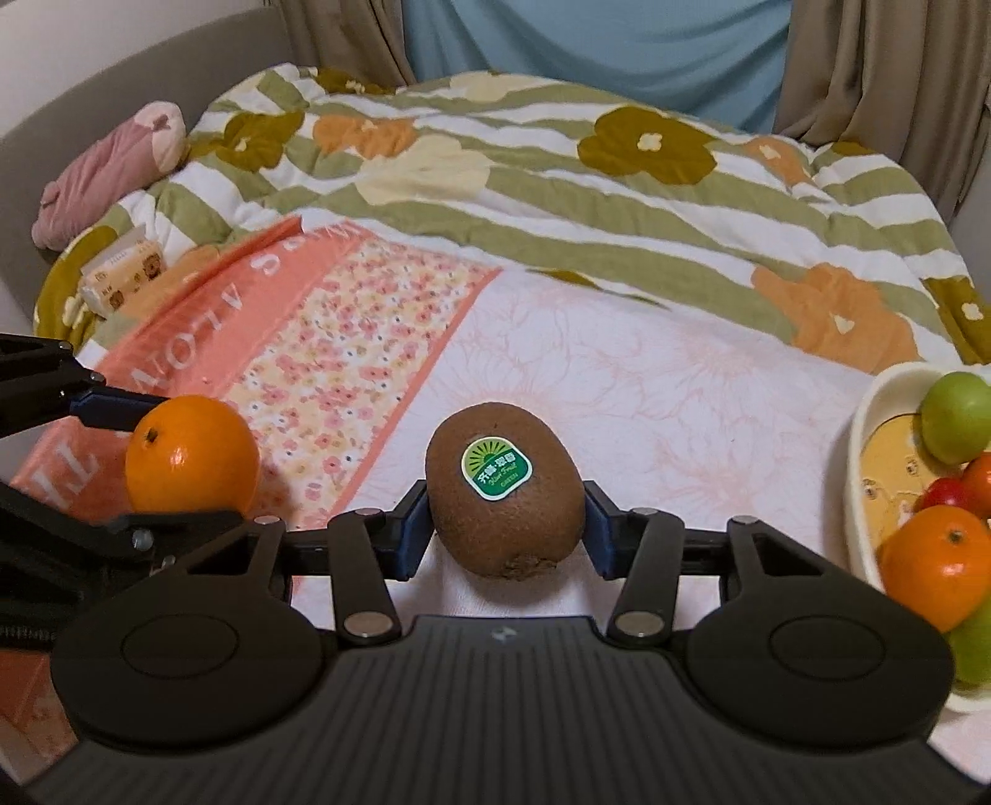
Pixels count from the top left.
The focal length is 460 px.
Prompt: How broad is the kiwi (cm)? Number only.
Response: 4.2

